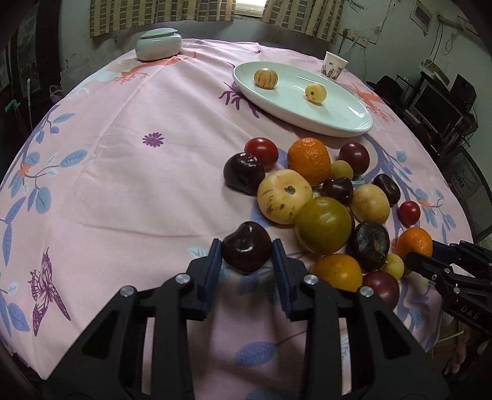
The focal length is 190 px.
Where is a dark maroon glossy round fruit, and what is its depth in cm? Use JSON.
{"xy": [246, 251], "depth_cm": 11.1}
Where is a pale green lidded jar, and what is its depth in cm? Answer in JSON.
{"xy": [158, 44], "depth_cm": 33.8}
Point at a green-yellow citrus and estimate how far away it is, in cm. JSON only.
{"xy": [323, 225], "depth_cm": 10.7}
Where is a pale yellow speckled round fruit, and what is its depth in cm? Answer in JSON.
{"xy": [284, 196], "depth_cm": 13.5}
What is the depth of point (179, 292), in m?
0.068
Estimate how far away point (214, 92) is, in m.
0.265
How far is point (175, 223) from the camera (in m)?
0.136
